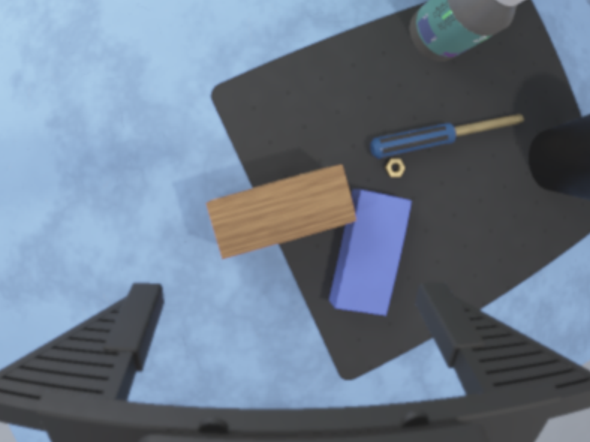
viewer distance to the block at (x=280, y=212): 26.9 cm
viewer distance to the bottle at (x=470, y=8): 24.0 cm
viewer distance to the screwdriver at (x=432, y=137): 31.8 cm
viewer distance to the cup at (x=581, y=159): 26.9 cm
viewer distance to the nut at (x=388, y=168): 32.5 cm
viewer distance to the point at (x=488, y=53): 33.6 cm
